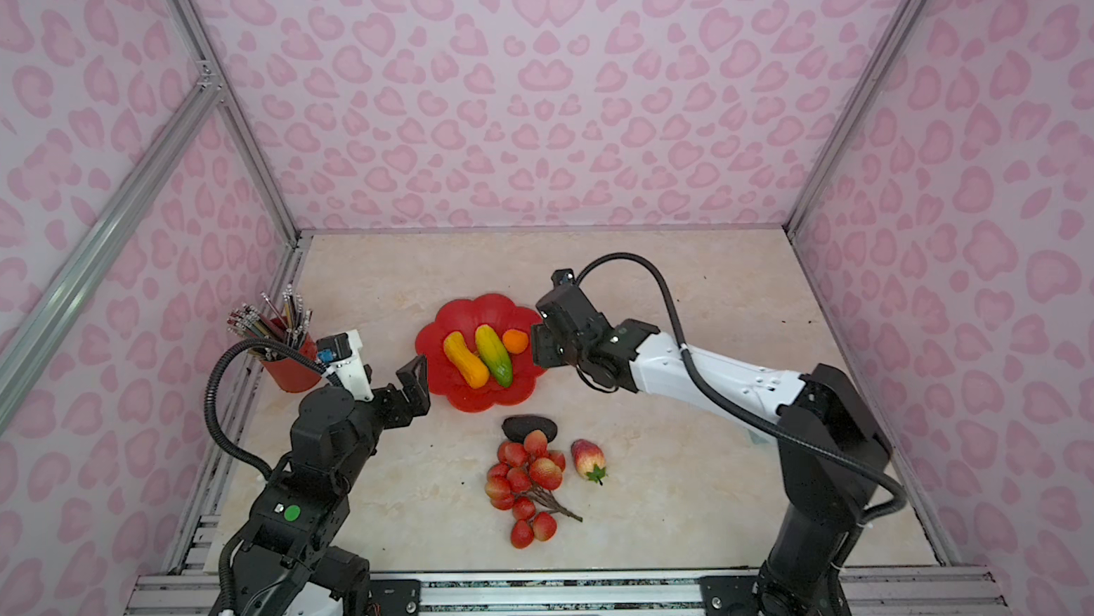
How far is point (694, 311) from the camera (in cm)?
108.8
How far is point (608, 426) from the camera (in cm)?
93.2
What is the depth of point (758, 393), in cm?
50.8
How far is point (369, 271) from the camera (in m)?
1.17
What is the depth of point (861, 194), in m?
1.05
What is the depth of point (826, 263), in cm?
116.4
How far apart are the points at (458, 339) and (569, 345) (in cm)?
32.4
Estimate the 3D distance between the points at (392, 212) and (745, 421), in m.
0.96
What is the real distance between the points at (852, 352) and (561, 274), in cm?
69.8
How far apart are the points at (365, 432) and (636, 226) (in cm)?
84.9
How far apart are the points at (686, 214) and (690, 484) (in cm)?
63.5
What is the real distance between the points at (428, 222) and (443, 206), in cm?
6.4
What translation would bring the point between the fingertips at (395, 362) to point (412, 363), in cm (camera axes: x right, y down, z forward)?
3.7, -1.0, -6.7
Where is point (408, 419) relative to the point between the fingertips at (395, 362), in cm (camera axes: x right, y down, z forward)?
3.6, 5.8, -8.7
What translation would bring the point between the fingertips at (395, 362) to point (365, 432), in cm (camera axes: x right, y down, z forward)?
-0.6, 6.1, -13.2
